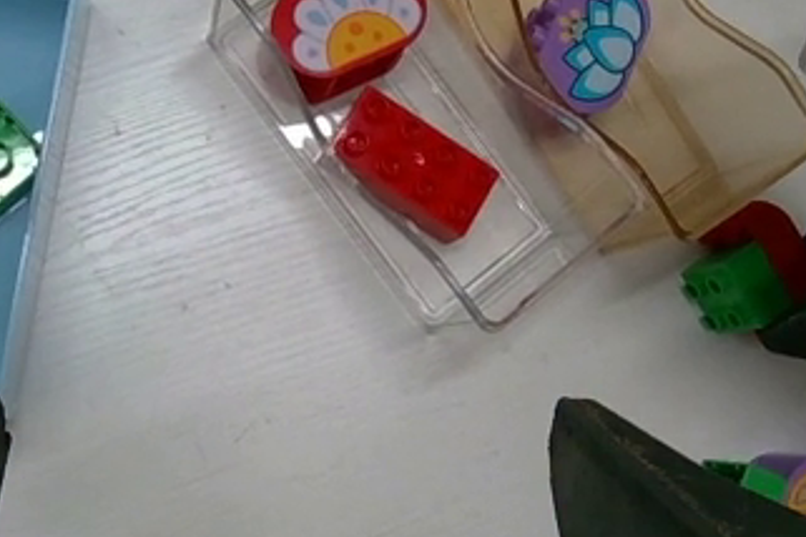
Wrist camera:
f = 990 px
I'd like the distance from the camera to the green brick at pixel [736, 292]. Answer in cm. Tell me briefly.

Around 40.1 centimetres.

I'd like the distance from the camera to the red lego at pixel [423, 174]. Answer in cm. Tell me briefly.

Around 38.6 centimetres.

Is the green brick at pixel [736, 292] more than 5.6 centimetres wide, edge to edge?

nope

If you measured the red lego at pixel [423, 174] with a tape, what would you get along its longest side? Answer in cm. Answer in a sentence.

I make the red lego at pixel [423, 174] about 6.3 centimetres.

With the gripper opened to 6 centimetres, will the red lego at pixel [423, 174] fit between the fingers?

yep

